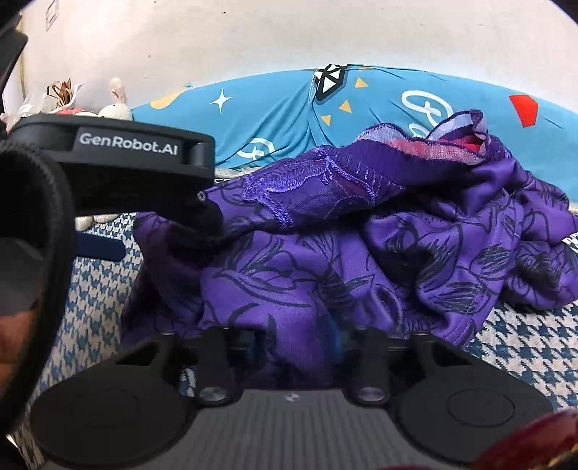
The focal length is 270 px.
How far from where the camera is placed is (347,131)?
15.00 inches

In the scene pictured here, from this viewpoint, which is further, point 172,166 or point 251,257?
point 251,257

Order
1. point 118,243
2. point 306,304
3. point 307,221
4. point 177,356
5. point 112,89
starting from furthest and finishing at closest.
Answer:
point 112,89, point 118,243, point 307,221, point 306,304, point 177,356

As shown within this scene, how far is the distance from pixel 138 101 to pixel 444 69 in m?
0.788

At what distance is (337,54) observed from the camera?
0.405 m

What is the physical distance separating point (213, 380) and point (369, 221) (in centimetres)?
13.7

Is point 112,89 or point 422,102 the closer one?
point 422,102

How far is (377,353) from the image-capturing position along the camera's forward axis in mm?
77

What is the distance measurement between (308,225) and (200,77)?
1.936 feet

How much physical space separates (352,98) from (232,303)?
1.231 ft

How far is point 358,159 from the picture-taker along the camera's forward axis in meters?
0.158

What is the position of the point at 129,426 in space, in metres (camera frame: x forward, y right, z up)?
(0.040, -0.034, -0.037)

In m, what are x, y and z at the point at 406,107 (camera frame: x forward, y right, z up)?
(0.334, 0.171, 0.213)

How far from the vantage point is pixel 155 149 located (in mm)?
78

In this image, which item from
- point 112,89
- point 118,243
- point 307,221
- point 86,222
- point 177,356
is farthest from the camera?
point 112,89

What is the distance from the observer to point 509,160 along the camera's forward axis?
0.505ft

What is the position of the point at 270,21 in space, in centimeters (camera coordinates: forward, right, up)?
(39.6, -4.4, 46.5)

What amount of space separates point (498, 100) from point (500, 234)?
0.303 metres

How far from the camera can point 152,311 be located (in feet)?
0.680

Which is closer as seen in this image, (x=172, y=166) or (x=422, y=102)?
(x=172, y=166)

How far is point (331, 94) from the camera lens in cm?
36.9

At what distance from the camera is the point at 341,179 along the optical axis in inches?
6.06

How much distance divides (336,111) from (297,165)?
28.4 centimetres
